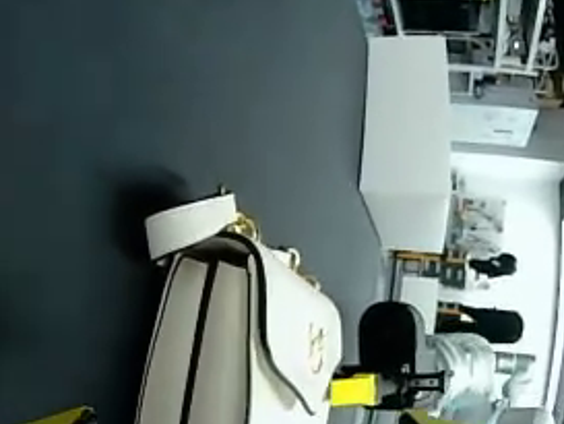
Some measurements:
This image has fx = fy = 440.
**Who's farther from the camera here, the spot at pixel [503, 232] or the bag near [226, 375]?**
spot at pixel [503, 232]

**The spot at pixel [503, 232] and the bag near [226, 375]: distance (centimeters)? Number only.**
574.1

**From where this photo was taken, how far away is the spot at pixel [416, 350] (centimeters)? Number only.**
41.8

